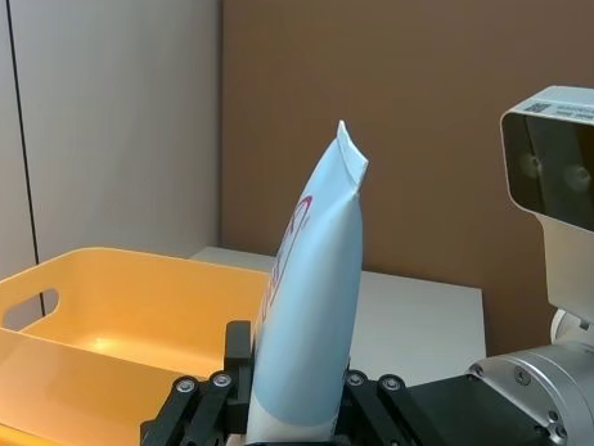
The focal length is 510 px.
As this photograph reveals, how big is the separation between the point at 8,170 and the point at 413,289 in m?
0.620

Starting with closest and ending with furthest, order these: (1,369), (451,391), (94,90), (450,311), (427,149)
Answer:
(451,391) < (1,369) < (94,90) < (450,311) < (427,149)

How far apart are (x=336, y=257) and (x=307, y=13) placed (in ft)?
2.606

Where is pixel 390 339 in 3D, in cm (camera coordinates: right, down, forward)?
(12.5, 15.8, 68.5)

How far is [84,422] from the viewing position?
396 millimetres

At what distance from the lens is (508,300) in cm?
83.6

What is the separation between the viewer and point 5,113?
19.66 inches

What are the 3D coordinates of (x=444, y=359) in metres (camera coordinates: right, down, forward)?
(0.186, 0.173, 0.644)

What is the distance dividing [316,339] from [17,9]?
20.73 inches

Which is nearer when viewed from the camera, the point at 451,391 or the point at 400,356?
the point at 451,391

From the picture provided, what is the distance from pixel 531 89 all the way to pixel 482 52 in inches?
3.46

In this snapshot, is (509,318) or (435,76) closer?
(435,76)

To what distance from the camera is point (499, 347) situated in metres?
0.864

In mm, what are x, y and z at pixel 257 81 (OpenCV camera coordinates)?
(-70, -248, 899)

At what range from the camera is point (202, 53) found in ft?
2.824

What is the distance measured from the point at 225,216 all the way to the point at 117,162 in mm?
336

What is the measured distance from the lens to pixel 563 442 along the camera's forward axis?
19.9 centimetres

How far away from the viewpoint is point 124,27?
25.84 inches

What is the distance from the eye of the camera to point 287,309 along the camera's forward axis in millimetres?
131

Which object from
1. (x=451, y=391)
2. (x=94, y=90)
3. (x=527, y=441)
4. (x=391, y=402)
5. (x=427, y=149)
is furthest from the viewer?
(x=427, y=149)

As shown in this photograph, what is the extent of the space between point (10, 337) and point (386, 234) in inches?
24.88

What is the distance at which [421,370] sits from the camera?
24.23 inches

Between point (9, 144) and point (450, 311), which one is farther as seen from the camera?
point (450, 311)
